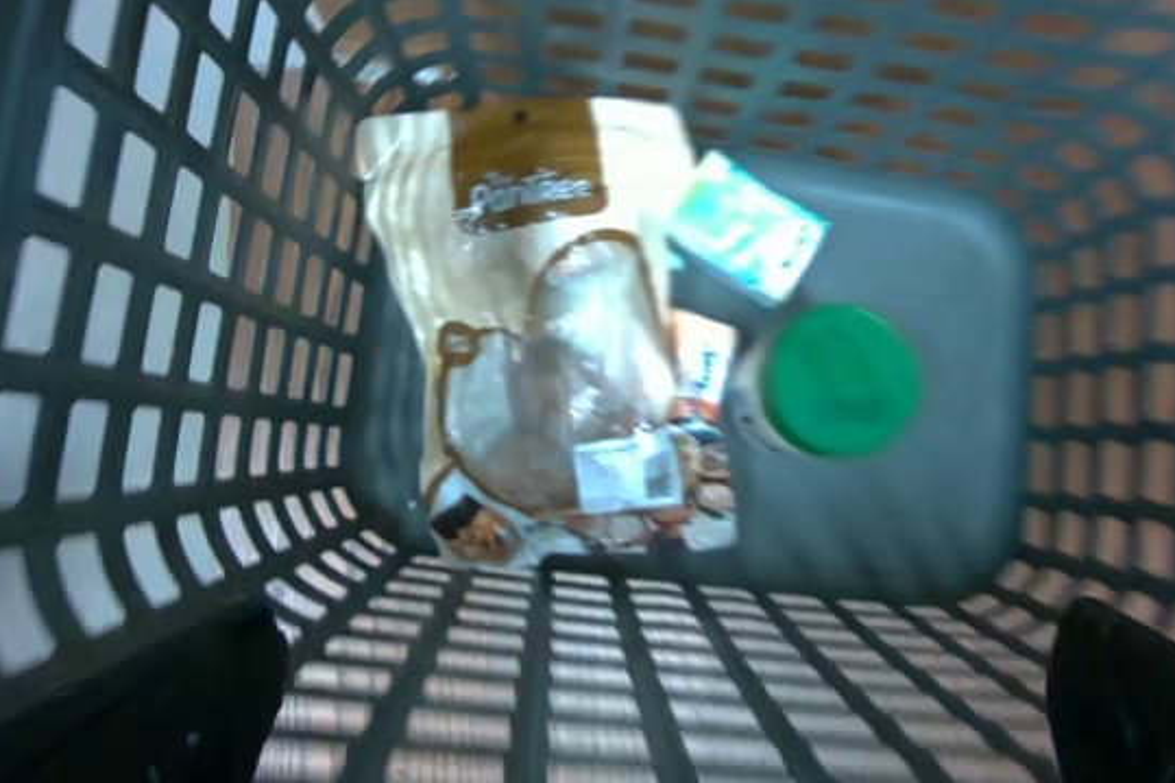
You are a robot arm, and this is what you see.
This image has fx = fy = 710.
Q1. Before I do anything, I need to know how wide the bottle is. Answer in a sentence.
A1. My estimate is 8.4 cm.

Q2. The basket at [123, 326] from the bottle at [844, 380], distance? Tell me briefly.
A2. Approximately 25.5 cm.

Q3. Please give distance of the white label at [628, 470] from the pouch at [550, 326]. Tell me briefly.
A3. 7.7 cm or so.

